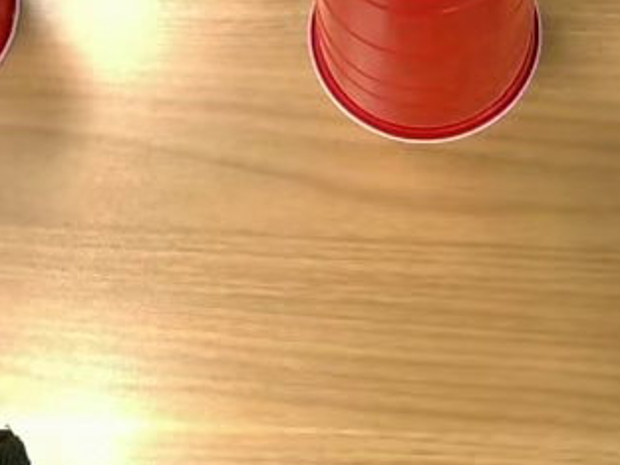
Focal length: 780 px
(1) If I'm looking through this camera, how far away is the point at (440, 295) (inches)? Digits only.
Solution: 12.1
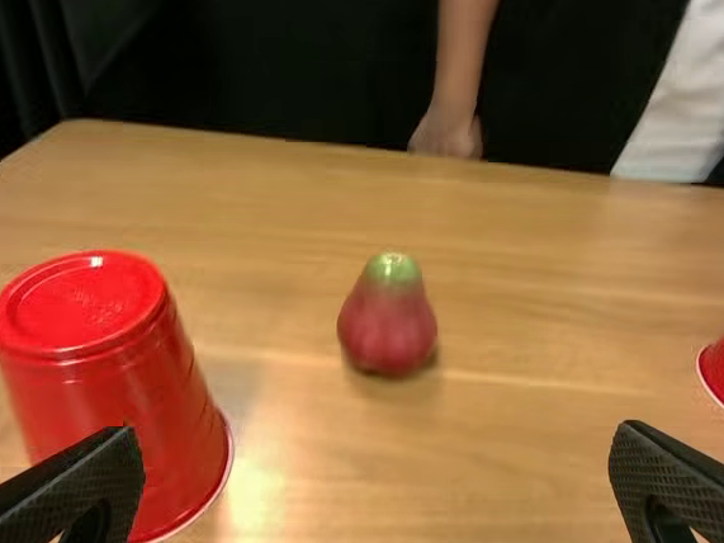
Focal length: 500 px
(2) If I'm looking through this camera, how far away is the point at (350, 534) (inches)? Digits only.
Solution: 9.3
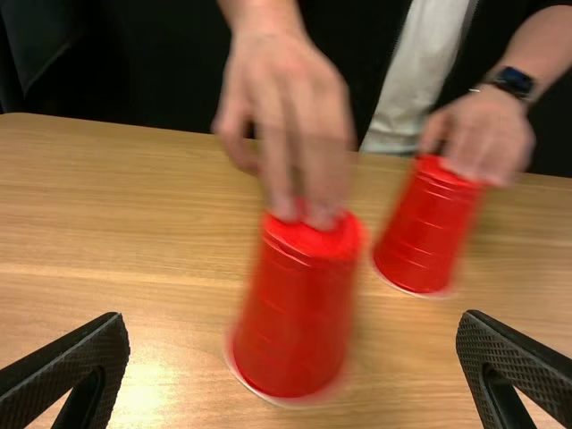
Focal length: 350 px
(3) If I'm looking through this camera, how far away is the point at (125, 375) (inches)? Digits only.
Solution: 9.0
